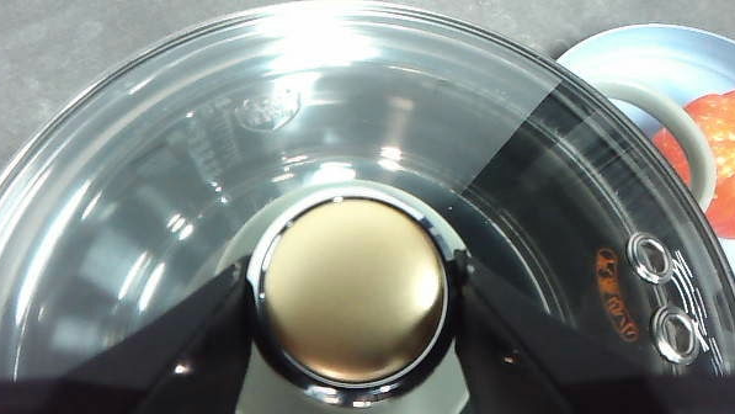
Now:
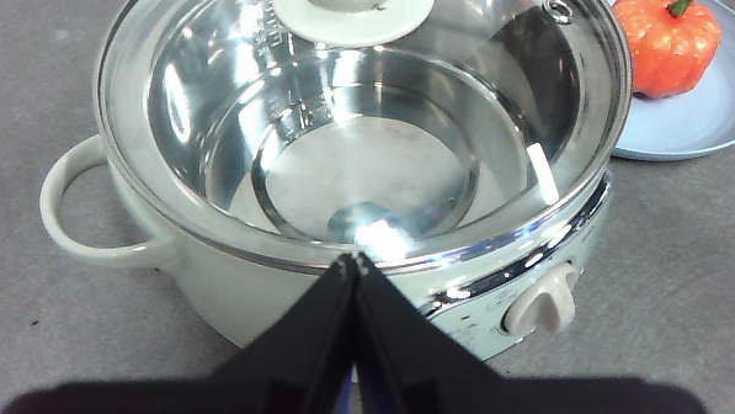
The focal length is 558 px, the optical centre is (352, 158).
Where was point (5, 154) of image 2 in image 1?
out of view
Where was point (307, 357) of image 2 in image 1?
on the gripper
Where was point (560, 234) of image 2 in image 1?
out of view
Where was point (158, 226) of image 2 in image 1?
out of view
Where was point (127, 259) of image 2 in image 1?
out of view
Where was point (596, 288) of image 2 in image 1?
out of view
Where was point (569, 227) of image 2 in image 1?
out of view
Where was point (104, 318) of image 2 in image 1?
out of view
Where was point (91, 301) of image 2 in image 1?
out of view
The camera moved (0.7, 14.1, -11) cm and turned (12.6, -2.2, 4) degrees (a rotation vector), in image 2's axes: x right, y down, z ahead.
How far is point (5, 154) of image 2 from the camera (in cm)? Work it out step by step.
Same point in image 1: out of view, so can't triangulate
Depth by eye ≈ 41.7 cm
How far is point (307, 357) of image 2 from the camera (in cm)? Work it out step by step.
Same point in image 1: it moves with the camera, so can't triangulate
Depth by eye ≈ 8.4 cm
